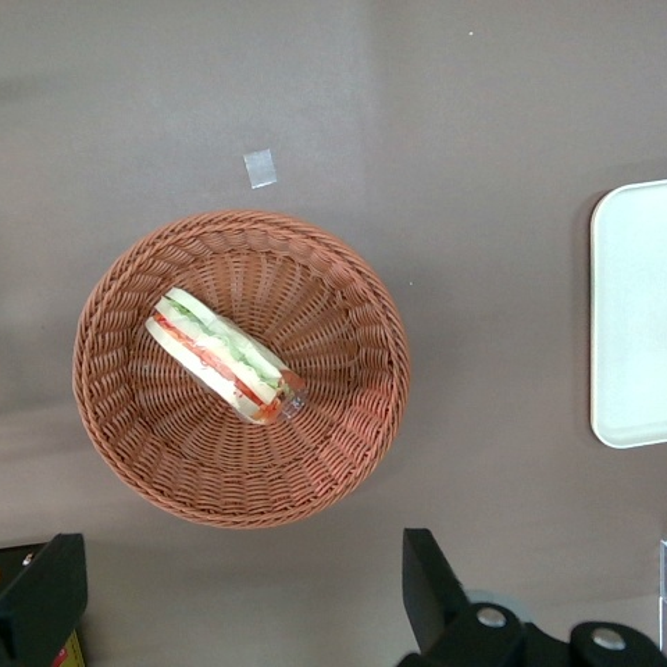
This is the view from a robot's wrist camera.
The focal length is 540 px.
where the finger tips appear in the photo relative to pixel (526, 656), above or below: above
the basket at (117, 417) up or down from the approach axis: down
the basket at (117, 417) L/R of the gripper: left
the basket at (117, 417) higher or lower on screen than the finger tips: higher
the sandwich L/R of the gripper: left
